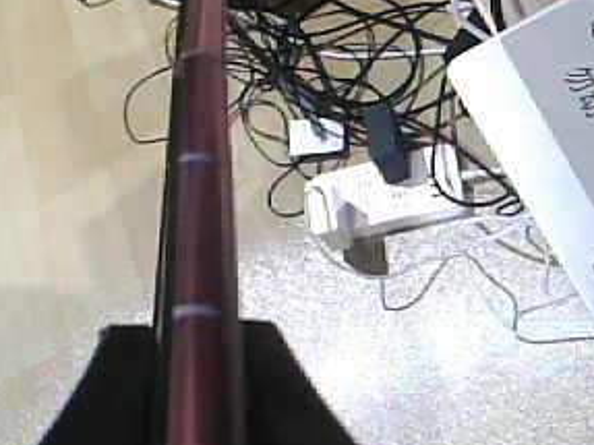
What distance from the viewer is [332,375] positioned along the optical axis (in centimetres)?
122.0

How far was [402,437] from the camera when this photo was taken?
1166 mm

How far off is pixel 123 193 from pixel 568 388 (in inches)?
25.10

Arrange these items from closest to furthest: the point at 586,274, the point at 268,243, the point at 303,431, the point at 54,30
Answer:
the point at 303,431, the point at 586,274, the point at 268,243, the point at 54,30

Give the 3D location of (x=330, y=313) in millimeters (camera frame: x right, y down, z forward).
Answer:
(39, 108, 1253)

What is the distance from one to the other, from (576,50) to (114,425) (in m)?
0.322

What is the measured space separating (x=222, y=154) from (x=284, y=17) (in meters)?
1.377

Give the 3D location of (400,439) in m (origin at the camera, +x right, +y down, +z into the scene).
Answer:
(0.111, 0.236, 1.165)

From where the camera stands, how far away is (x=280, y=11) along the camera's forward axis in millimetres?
1488

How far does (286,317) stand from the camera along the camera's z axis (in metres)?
1.269

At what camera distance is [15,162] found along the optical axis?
1.521 meters

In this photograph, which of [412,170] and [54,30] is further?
[54,30]

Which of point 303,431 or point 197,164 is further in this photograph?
point 197,164

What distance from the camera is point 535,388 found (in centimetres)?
114.3

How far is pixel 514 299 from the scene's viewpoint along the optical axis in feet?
3.907

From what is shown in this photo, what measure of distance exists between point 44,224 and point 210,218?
4.515 feet

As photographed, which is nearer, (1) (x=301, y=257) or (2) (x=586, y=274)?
(2) (x=586, y=274)

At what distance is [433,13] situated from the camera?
138.1 cm

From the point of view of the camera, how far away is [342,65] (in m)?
1.404

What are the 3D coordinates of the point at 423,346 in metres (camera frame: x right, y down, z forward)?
(0.142, 0.139, 1.201)

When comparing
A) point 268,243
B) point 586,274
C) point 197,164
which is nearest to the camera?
point 197,164

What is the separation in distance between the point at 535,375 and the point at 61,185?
0.709 m

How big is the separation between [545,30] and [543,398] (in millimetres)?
808
